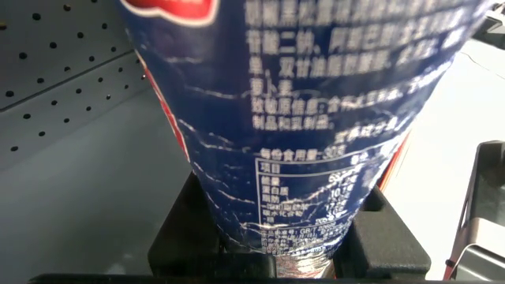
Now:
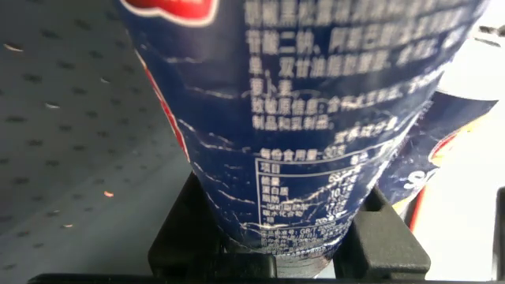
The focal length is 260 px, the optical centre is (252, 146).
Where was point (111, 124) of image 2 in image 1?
[90, 26]
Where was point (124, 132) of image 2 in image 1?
[104, 39]
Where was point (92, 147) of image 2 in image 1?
[69, 48]
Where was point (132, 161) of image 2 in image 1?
[114, 77]
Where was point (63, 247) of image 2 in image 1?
[41, 156]
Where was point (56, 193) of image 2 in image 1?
[30, 93]
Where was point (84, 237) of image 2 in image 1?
[64, 149]
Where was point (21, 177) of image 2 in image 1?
out of view
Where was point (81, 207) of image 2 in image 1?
[59, 116]
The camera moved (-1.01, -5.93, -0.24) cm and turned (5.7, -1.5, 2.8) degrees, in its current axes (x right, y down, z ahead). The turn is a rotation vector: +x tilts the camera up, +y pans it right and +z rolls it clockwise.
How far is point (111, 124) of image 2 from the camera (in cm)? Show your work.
In image 1: (90, 26)
Lens distortion: small
With the camera's turn undone = (90, 26) rotated by (-5.7, 1.5, -2.8) degrees = (100, 65)
Shift in y = 65 - 124 = -59 px
Pixels from centre = 65 - 146 = -81 px
Depth = (focal length * move down - pixels from centre * move ahead) / shift = (260 * (-5.93) - (-81) * (-0.24)) / (-59) = (-1541.8 - 19.44) / (-59) = -1561.24 / (-59) = 26.5 cm
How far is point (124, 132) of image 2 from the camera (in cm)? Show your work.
In image 1: (104, 39)
Lens distortion: small
With the camera's turn undone = (104, 39) rotated by (-5.7, 1.5, -2.8) degrees = (113, 76)
Shift in y = 76 - 132 = -56 px
Pixels from centre = 76 - 146 = -70 px
Depth = (focal length * move down - pixels from centre * move ahead) / shift = (260 * (-5.93) - (-70) * (-0.24)) / (-56) = (-1541.8 - 16.8) / (-56) = -1558.6 / (-56) = 27.8 cm
